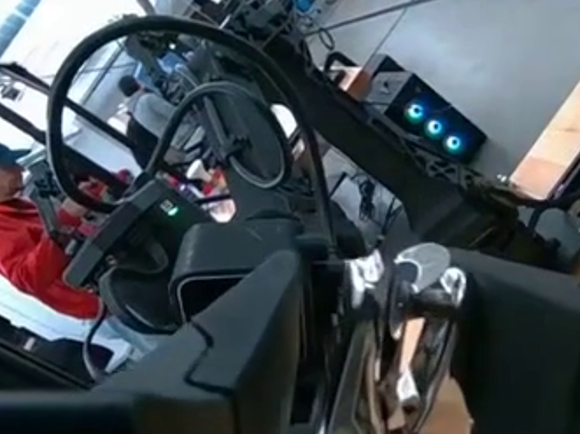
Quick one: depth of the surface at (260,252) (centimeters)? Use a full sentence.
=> The distance from the camera to the surface at (260,252) is 20 centimeters.
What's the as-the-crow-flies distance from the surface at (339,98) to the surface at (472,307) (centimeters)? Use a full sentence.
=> The estimated distance from the surface at (472,307) to the surface at (339,98) is 44 centimeters.
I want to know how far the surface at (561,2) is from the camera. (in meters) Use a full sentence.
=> From the lens, the surface at (561,2) is about 2.54 meters away.
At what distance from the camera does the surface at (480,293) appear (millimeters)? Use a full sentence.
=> Looking through the camera, the surface at (480,293) is about 89 millimeters away.
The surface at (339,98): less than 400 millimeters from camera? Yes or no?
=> no
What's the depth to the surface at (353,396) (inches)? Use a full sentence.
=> From the lens, the surface at (353,396) is about 4 inches away.
